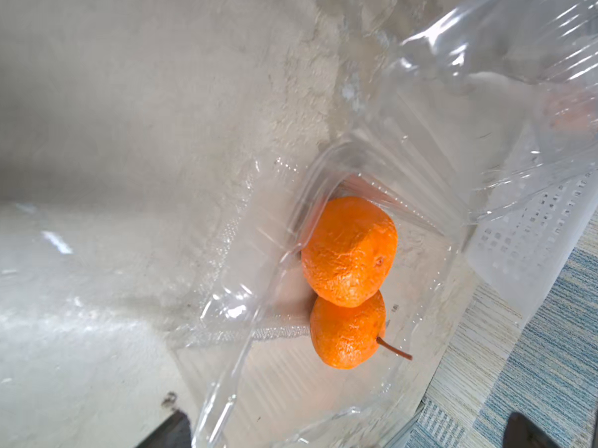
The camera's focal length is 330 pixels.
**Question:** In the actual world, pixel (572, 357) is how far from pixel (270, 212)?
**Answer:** Roughly 652 millimeters

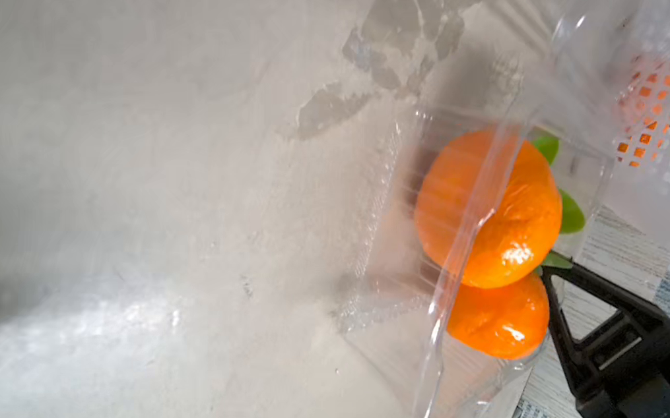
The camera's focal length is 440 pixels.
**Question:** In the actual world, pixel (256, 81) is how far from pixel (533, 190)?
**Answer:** Roughly 114 millimeters

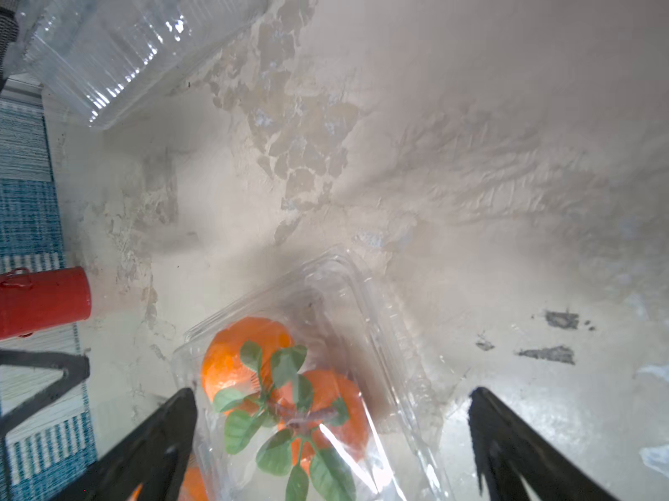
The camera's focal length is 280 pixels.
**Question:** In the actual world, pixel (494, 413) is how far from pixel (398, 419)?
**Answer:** Roughly 126 millimeters

